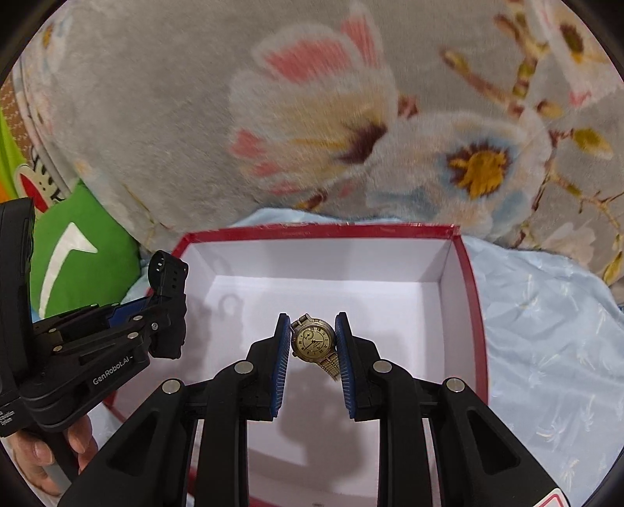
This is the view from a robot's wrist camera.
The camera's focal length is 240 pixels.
- Estimate the camera's range to the gold watch located at (313, 341). Report lengths in millimetres.
- Around 111 mm.
- Estimate the camera's range to point (201, 98). Report lengths in millimetres.
- Around 179 mm.
- Estimate the camera's range to point (470, 240). Report lengths in millimetres.
- Around 245 mm.
- Estimate the camera's range to point (476, 225). Report lengths in millimetres.
- Around 239 mm.
- Estimate the camera's range to point (386, 109). Report lengths in millimetres.
- Around 168 mm.
